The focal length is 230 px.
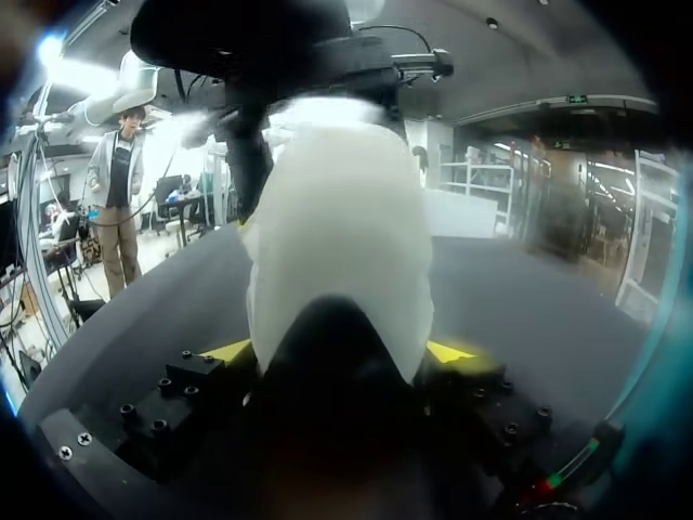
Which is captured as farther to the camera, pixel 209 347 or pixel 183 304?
pixel 183 304

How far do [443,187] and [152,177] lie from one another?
6298 millimetres

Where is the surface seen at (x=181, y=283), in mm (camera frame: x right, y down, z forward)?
(-177, 23, 213)

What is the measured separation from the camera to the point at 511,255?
14.08 inches

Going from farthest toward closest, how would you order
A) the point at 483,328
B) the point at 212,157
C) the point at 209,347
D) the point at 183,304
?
the point at 212,157, the point at 183,304, the point at 483,328, the point at 209,347

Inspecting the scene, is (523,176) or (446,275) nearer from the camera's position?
(446,275)

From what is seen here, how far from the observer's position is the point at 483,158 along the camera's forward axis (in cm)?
335.0

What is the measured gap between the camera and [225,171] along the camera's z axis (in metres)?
1.949

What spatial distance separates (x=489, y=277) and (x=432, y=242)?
0.167 meters

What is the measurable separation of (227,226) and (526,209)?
11.926 feet

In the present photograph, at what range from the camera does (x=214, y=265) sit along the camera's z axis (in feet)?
0.868

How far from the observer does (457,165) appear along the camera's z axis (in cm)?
407.7

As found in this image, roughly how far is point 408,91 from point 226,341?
5590 millimetres

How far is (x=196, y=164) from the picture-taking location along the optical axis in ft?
10.012

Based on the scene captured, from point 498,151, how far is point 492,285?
515.6 centimetres

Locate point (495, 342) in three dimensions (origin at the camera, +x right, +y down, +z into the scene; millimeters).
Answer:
(118, 60, 135)

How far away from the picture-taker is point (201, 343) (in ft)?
0.429

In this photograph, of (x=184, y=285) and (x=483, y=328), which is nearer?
(x=483, y=328)

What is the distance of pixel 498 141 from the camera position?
343.3 centimetres

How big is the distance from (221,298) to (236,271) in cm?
6.5

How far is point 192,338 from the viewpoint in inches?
5.27

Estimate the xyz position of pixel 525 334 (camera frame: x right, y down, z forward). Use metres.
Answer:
(0.158, 0.060, 0.138)

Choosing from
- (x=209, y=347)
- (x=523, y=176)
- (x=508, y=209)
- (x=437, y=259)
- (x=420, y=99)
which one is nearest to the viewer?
(x=209, y=347)
